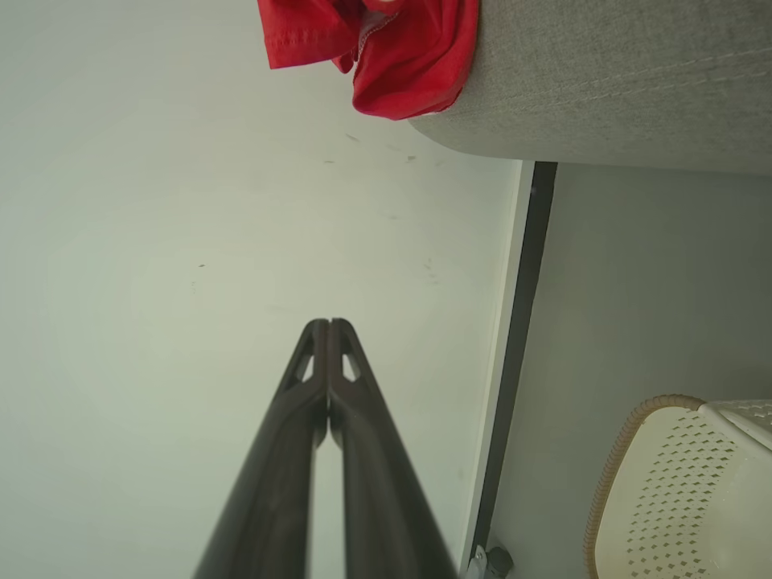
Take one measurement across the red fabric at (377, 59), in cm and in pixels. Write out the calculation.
Physical span ≈ 12.3 cm
Endpoints: (268, 59), (471, 59)
Span in pixels = 471 − 268 = 203 px
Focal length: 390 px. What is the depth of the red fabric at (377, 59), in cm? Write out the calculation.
Depth = focal length × physical span / span in pixels = 390 × 12.3 / 203 = 23.6 cm
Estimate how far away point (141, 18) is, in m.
0.475
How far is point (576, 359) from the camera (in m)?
0.630
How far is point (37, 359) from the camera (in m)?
0.643
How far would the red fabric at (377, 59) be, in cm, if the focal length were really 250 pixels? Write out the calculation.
Depth = focal length × physical span / span in pixels = 250 × 12.3 / 203 = 15.1 cm
